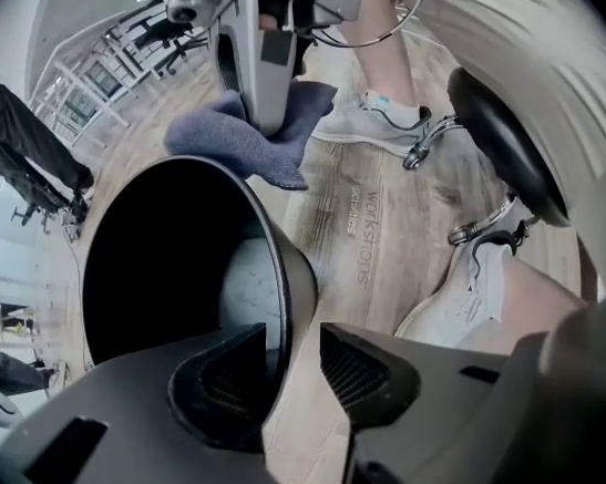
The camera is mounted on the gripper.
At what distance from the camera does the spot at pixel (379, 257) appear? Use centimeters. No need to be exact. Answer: roughly 31 cm
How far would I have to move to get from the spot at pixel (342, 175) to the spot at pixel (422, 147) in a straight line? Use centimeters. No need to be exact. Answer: roughly 19 cm
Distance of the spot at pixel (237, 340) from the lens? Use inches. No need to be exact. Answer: roughly 3 in
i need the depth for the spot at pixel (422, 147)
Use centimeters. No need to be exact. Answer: roughly 30 cm
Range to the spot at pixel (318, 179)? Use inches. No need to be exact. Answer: roughly 14 in
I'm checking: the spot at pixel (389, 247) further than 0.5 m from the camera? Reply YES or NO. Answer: NO
